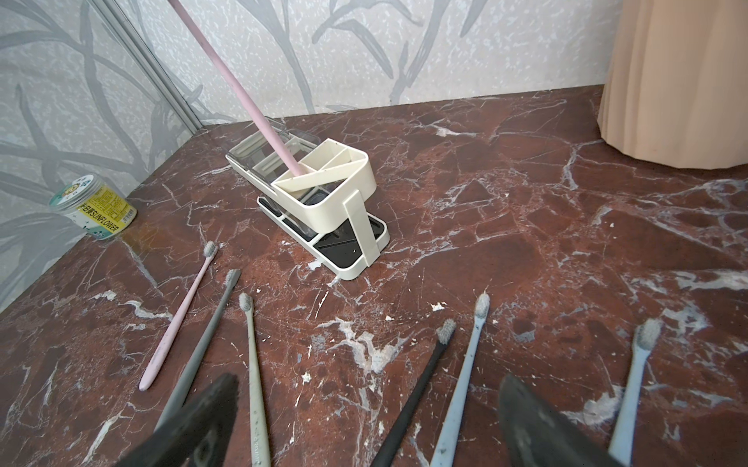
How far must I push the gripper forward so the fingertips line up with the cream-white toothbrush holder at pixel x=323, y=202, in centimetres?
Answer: About 15.5 centimetres, forward only.
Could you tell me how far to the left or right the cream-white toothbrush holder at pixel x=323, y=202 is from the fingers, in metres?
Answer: For the cream-white toothbrush holder at pixel x=323, y=202: 0.038 metres to the left.
